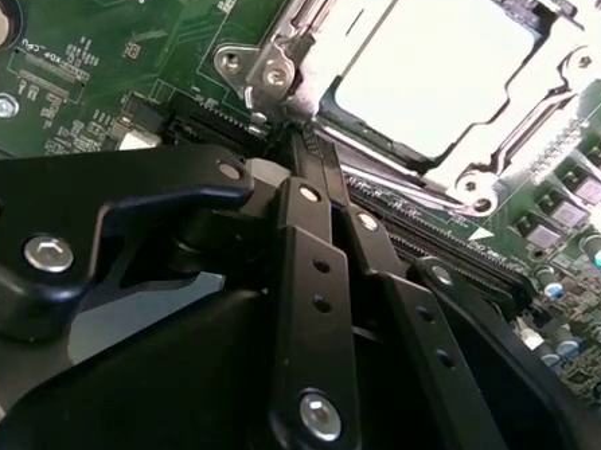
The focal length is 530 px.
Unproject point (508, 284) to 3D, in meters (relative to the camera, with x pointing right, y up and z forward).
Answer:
(0.074, -0.021, 0.196)

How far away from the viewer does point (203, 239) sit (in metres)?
0.110

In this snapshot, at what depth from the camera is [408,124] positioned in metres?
0.154

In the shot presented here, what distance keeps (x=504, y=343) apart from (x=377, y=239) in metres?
0.033

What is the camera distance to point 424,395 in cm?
8.0

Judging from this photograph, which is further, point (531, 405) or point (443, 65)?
point (443, 65)

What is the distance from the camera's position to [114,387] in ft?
0.212

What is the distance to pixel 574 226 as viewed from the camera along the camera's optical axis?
0.616 feet

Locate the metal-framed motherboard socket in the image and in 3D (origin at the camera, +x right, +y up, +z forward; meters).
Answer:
(299, 22), at (0.000, 0.053, 0.137)

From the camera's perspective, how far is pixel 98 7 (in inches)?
5.43

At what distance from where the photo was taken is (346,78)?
144 millimetres

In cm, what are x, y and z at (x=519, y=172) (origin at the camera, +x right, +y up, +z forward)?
(7.0, 1.7, 17.4)

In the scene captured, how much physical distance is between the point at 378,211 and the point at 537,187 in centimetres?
5.2

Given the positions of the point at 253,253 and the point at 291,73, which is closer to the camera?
the point at 253,253

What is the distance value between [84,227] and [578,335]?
0.671 feet

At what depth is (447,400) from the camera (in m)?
0.079

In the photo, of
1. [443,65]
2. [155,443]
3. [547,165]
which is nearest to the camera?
[155,443]

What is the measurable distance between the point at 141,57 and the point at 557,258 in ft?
0.515
